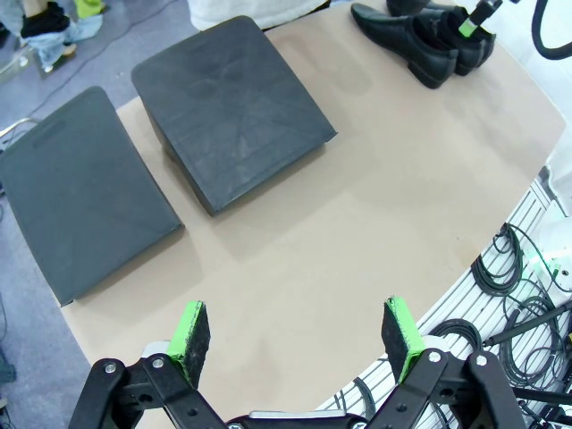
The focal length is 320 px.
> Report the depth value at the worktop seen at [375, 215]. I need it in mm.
500 mm
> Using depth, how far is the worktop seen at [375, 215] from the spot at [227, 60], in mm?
332 mm
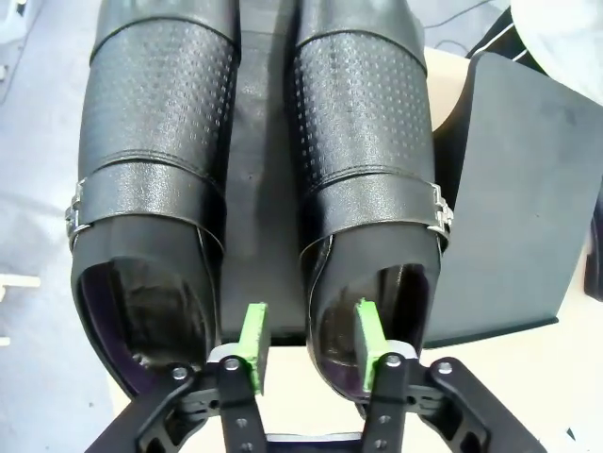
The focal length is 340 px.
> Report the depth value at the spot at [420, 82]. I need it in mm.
166 mm
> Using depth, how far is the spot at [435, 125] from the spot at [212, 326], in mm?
273 mm
